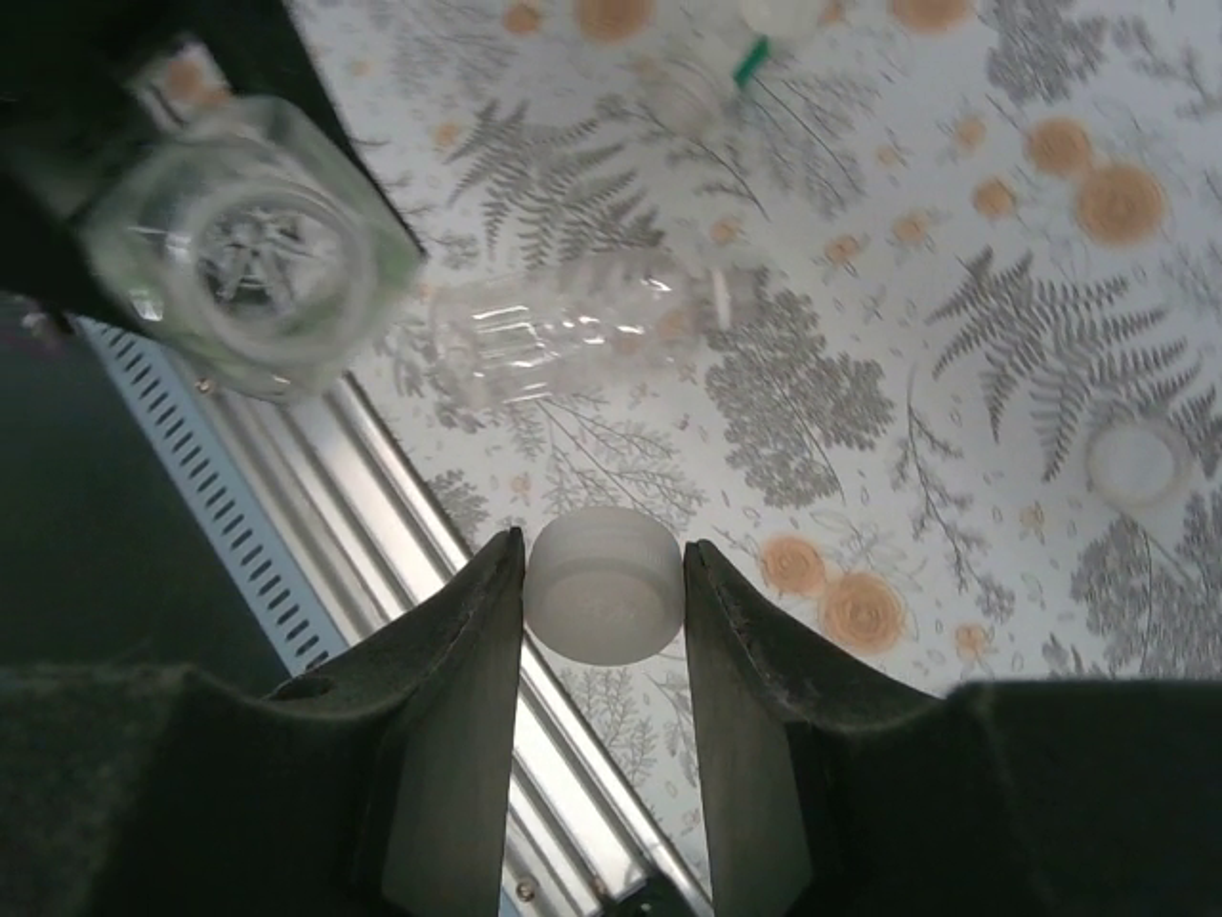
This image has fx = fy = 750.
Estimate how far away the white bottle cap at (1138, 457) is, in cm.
35.8
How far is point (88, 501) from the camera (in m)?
0.481
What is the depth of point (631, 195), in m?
0.420
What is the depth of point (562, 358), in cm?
42.0
